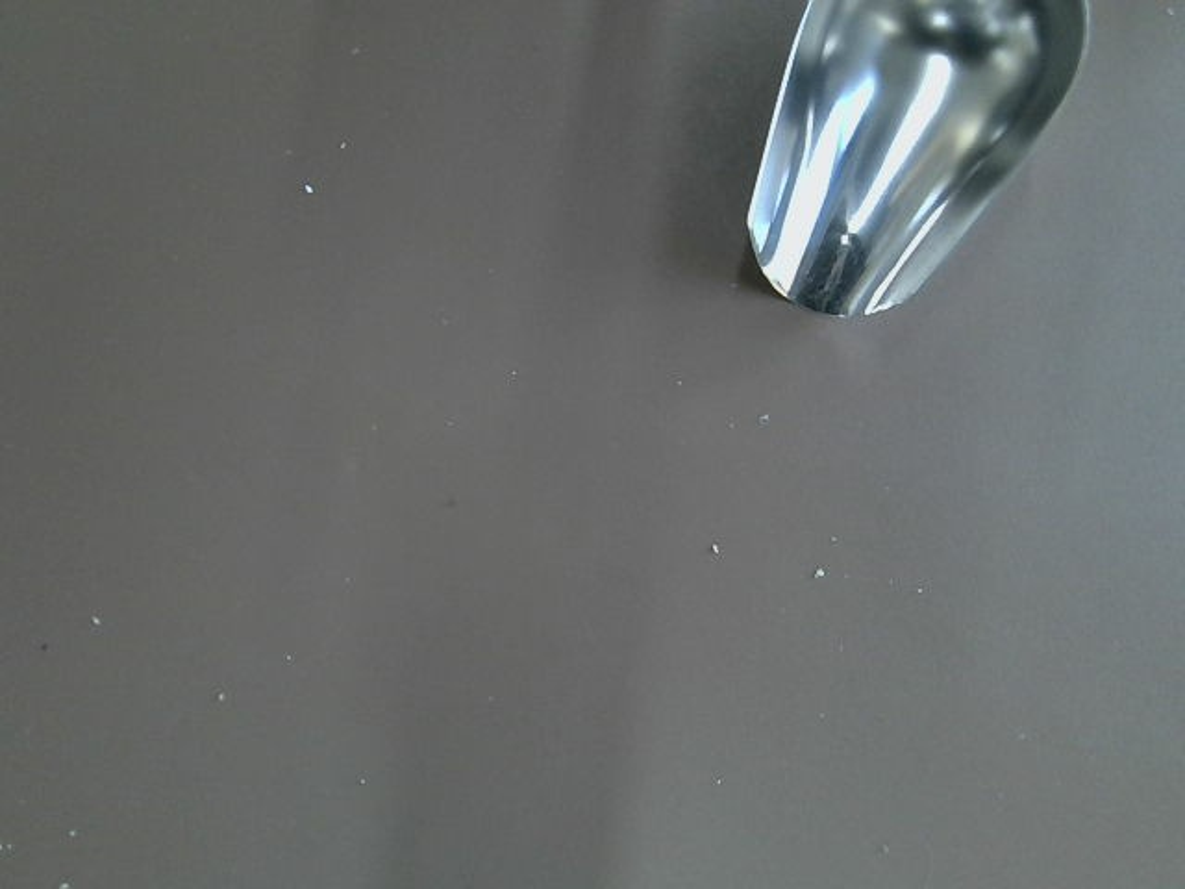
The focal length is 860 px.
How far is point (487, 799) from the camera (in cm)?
32.9
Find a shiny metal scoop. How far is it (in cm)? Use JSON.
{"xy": [910, 128], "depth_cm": 31.6}
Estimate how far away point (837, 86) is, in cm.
31.5
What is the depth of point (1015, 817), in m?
0.31
